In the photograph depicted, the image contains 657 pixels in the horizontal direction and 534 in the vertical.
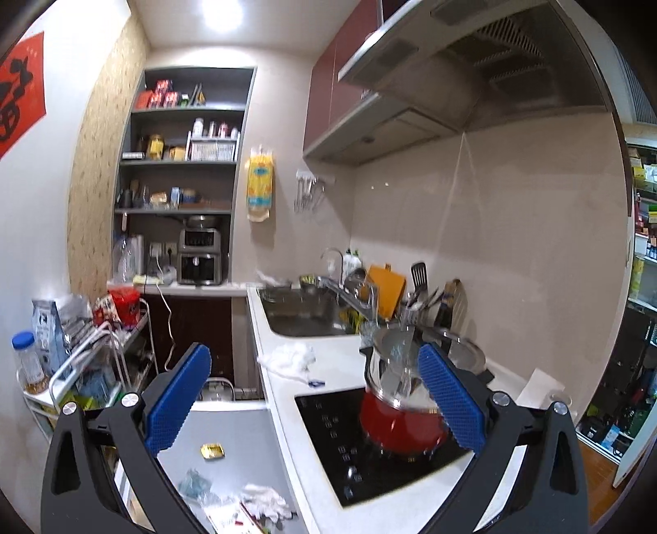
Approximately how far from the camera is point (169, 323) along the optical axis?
1320mm

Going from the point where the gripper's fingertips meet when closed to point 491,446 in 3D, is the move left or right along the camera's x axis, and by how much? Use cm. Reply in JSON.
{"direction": "right", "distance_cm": 4.7}

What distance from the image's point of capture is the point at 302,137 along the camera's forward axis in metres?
1.38

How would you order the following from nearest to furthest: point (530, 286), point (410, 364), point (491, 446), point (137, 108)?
1. point (491, 446)
2. point (410, 364)
3. point (530, 286)
4. point (137, 108)

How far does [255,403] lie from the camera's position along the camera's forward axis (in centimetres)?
64.2

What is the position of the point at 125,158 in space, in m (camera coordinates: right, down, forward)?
(-1.142, -0.711, 1.069)

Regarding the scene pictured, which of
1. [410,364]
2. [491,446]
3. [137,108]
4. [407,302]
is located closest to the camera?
[491,446]

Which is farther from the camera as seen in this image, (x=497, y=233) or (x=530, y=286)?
(x=497, y=233)

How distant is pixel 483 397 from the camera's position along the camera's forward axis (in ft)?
0.22

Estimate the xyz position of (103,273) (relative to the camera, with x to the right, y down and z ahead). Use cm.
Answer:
(-122.3, -2.1, 107.7)

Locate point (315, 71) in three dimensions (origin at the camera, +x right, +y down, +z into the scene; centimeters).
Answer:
(-0.1, -128.0, 119.6)

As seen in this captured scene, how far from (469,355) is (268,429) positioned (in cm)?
49.4

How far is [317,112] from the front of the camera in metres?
1.15

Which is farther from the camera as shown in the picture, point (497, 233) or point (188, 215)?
point (188, 215)

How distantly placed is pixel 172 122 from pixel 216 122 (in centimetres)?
34.4

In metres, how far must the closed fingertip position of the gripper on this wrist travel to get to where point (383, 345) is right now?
0.31

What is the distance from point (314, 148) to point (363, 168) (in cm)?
36.3

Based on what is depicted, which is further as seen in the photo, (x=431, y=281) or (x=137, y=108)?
(x=137, y=108)

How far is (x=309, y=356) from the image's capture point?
2.265 ft

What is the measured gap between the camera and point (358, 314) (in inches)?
46.69

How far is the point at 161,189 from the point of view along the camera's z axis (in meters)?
1.36

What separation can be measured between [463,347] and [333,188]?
130.3cm

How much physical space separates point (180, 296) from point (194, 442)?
3.486 feet

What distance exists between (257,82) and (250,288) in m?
1.30

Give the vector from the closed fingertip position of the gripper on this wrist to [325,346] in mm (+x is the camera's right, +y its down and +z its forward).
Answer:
(27, 187, 663)

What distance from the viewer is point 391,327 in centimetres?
48.8

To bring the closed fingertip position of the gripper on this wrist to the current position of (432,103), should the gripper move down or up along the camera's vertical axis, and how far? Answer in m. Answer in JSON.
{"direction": "up", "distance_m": 0.562}
